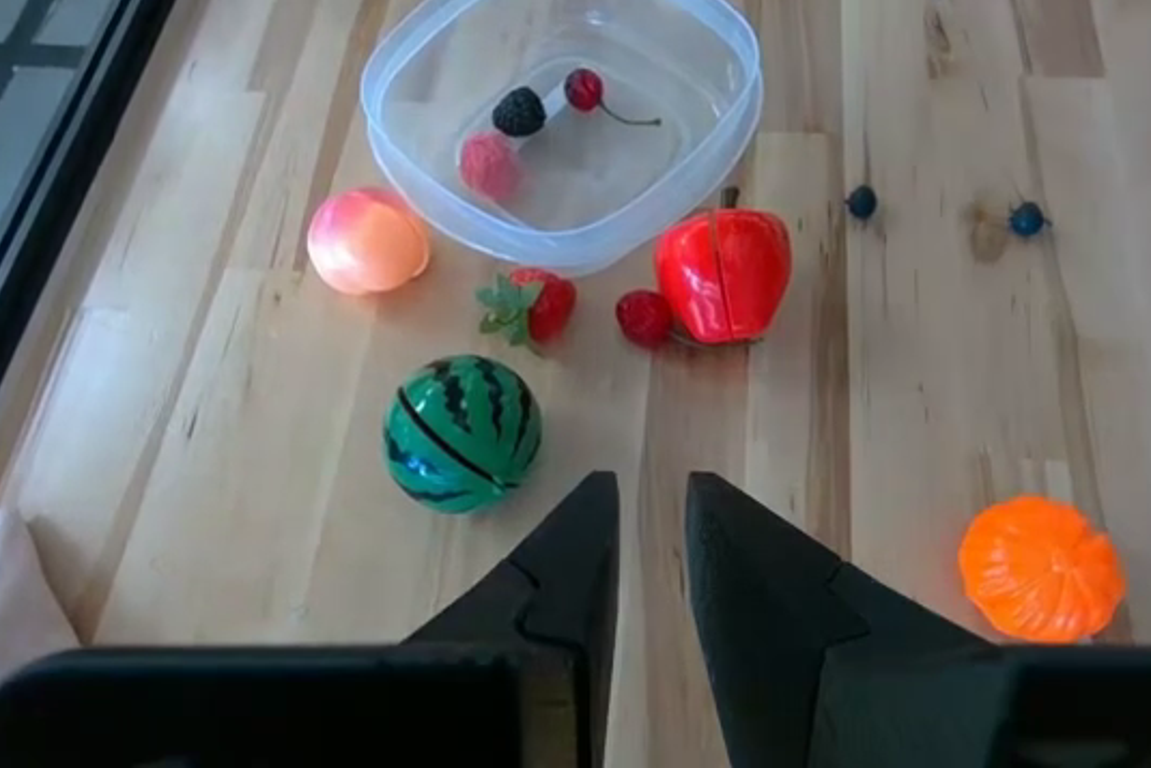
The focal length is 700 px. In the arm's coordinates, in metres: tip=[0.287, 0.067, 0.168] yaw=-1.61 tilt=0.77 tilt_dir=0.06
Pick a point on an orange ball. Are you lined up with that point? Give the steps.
Orange ball: at (1040, 569)
Going straight down, the gripper lands at: (673, 620)
Offset right in the picture ≈ 0.130 m
Offset up in the picture ≈ 0.012 m
Picture right, in the arm's axes = (cos(yaw), sin(yaw)) = (cos(-1.61), sin(-1.61)) = (-0.039, -0.999)
Picture up, in the arm's axes = (-sin(yaw), cos(yaw)) = (0.999, -0.039)
Move = offset right × picture right + offset up × picture up = 0.130 × (-0.039, -0.999) + 0.012 × (0.999, -0.039) = (0.007, -0.130) m
New position = tip + move = (0.287, 0.067) + (0.007, -0.130) = (0.294, -0.063) m
Length of the move = √(0.007² + (-0.130)²) = 0.130 m
Lined up (within 0.02 m)? 0.130 ≥ 0.02, so no
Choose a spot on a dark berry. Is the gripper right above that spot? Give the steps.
Dark berry: at (521, 112)
Going straight down, the gripper lands at: (673, 620)
Offset right in the picture ≈ -0.065 m
Offset up in the picture ≈ 0.244 m
Picture right, in the arm's axes = (cos(yaw), sin(yaw)) = (cos(-1.61), sin(-1.61)) = (-0.039, -0.999)
Picture up, in the arm's axes = (-sin(yaw), cos(yaw)) = (0.999, -0.039)
Move = offset right × picture right + offset up × picture up = -0.065 × (-0.039, -0.999) + 0.244 × (0.999, -0.039) = (0.246, 0.055) m
New position = tip + move = (0.287, 0.067) + (0.246, 0.055) = (0.533, 0.122) m
Length of the move = √(0.246² + 0.055²) = 0.252 m
Lined up (within 0.02 m)? 0.252 ≥ 0.02, so no
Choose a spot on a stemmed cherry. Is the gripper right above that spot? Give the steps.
Stemmed cherry: at (586, 89)
Going straight down, the gripper lands at: (673, 620)
Offset right in the picture ≈ -0.032 m
Offset up in the picture ≈ 0.262 m
Picture right, in the arm's axes = (cos(yaw), sin(yaw)) = (cos(-1.61), sin(-1.61)) = (-0.039, -0.999)
Picture up, in the arm's axes = (-sin(yaw), cos(yaw)) = (0.999, -0.039)
Move = offset right × picture right + offset up × picture up = -0.032 × (-0.039, -0.999) + 0.262 × (0.999, -0.039) = (0.263, 0.022) m
New position = tip + move = (0.287, 0.067) + (0.263, 0.022) = (0.550, 0.089) m
Length of the move = √(0.263² + 0.022²) = 0.264 m
Lined up (within 0.02 m)? 0.264 ≥ 0.02, so no
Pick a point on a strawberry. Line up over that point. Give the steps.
Strawberry: at (534, 306)
Going straight down, the gripper lands at: (673, 620)
Offset right in the picture ≈ -0.054 m
Offset up in the picture ≈ 0.129 m
Picture right, in the arm's axes = (cos(yaw), sin(yaw)) = (cos(-1.61), sin(-1.61)) = (-0.039, -0.999)
Picture up, in the arm's axes = (-sin(yaw), cos(yaw)) = (0.999, -0.039)
Move = offset right × picture right + offset up × picture up = -0.054 × (-0.039, -0.999) + 0.129 × (0.999, -0.039) = (0.131, 0.049) m
New position = tip + move = (0.287, 0.067) + (0.131, 0.049) = (0.418, 0.116) m
Length of the move = √(0.131² + 0.049²) = 0.140 m
Already lined up (within 0.02 m)? 0.140 ≥ 0.02, so no
